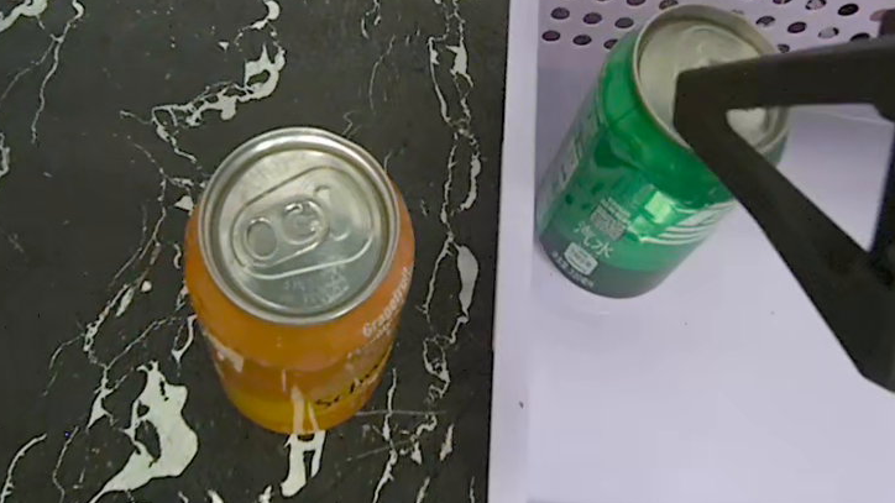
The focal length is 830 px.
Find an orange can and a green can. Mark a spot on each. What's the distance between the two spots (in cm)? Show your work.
Orange can: pixel (303, 230), depth ≈ 22.2 cm
Green can: pixel (633, 194), depth ≈ 27.3 cm
Offset in the image plane ≈ 9.9 cm
Depth offset = 27.3 − 22.2 = 5.1 cm
Total distance = √(offset in the image plane² + depth offset²) = √(9.9² + 5.1²) = 11.1 cm
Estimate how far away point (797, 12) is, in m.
0.354
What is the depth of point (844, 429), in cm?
34.0
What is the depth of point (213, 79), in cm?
36.7
